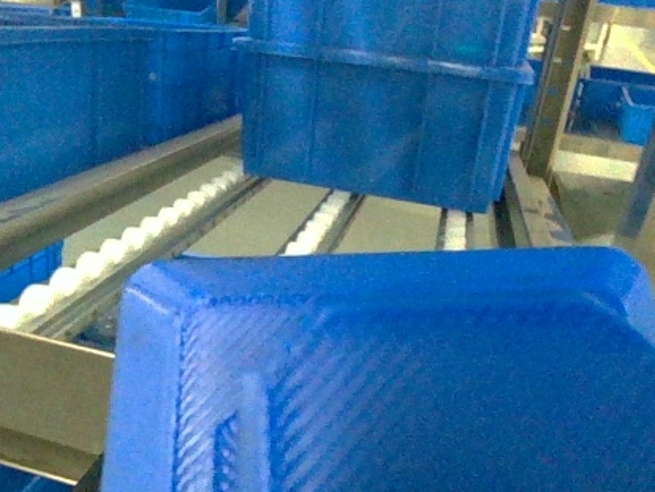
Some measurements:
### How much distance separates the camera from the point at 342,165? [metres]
Approximately 0.807 m

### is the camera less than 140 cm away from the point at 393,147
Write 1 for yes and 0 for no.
1

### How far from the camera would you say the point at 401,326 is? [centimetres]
Approximately 6.4 cm

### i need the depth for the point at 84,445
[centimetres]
Approximately 38.0 cm

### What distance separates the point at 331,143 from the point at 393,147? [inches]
Approximately 3.1 in

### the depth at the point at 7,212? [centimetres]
Approximately 55.2 cm

